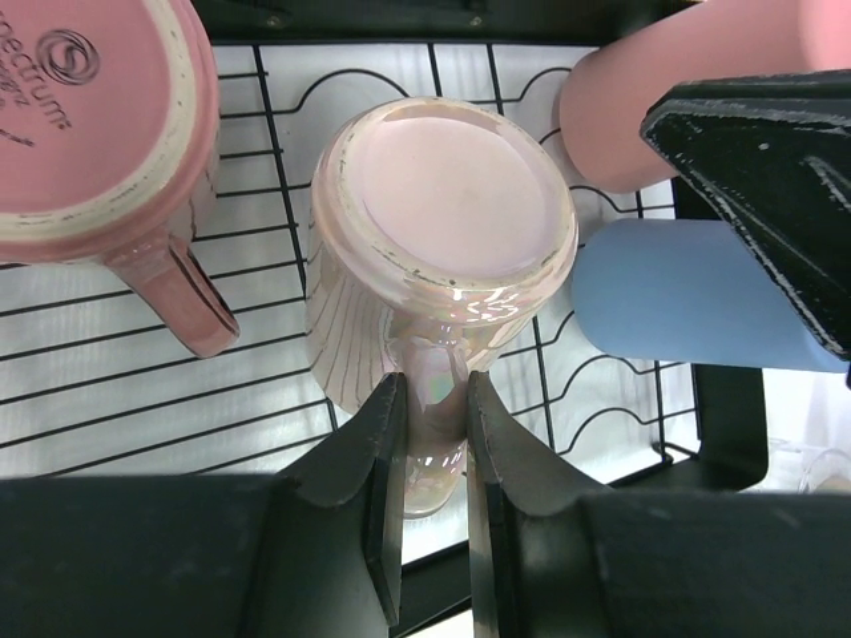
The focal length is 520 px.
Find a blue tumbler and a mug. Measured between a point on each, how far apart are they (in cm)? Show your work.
Blue tumbler: pixel (666, 289), depth ≈ 25.6 cm
Mug: pixel (444, 222), depth ≈ 15.0 cm
Difference across the image ≈ 11.3 cm
Depth difference = 25.6 − 15.0 = 10.6 cm
Straight-line distance = √(difference across the image² + depth difference²) = √(11.3² + 10.6²) = 15.5 cm
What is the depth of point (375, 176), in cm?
15.1
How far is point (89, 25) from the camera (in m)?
0.118
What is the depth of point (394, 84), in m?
0.266
